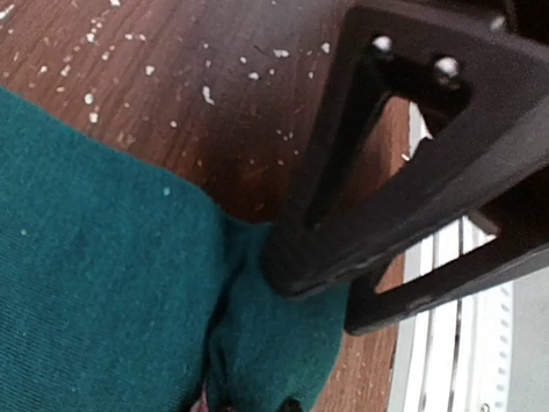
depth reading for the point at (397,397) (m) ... 0.147
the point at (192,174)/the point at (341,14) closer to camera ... point at (192,174)
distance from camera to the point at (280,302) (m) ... 0.102
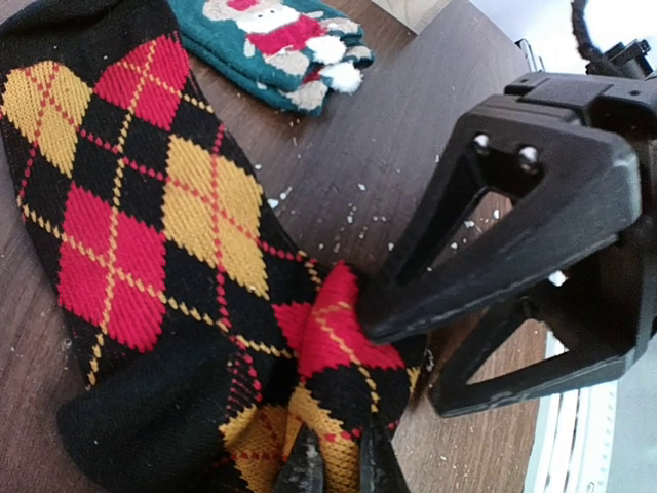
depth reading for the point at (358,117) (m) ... 0.165
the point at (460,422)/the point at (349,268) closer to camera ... point at (349,268)
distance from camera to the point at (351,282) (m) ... 0.108
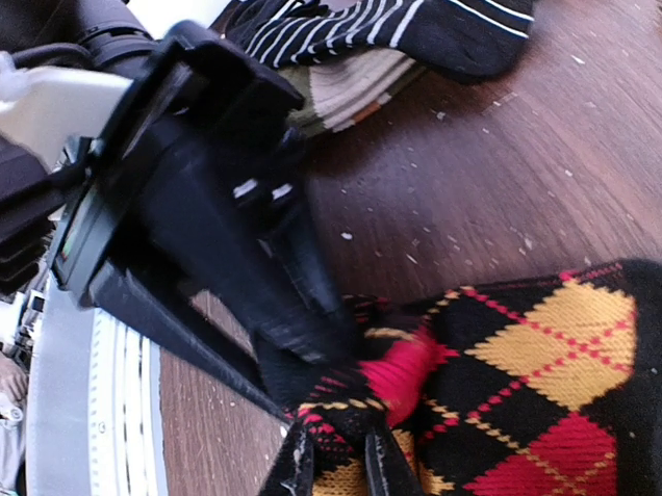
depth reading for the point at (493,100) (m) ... 0.132
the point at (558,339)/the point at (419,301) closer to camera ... point at (558,339)
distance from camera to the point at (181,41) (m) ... 0.070
